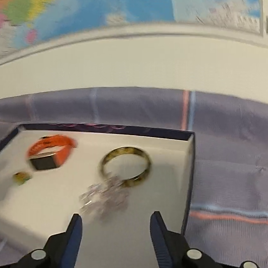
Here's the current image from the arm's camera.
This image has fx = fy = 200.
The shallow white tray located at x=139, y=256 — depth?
14 cm
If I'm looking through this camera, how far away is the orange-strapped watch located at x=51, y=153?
23 cm
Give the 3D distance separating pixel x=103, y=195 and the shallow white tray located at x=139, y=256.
8 cm
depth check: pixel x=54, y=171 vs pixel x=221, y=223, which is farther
Pixel x=54, y=171
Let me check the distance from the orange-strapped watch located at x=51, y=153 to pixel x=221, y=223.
22 cm
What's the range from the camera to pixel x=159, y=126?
33 cm
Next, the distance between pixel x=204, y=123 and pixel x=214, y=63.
10 cm
